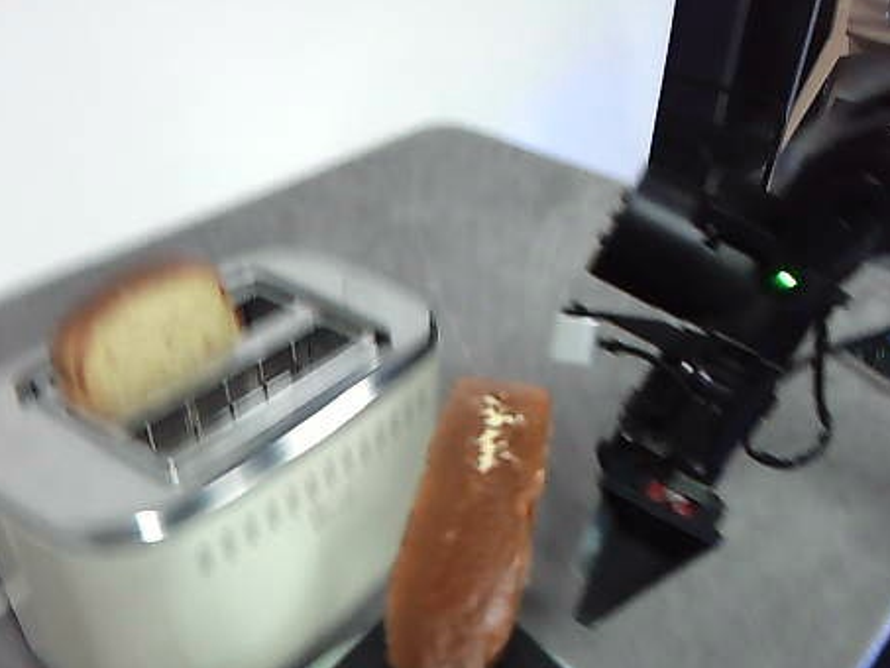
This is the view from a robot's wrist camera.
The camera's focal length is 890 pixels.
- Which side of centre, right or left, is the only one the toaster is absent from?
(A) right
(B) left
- A
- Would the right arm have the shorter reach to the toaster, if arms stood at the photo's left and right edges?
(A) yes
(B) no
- B
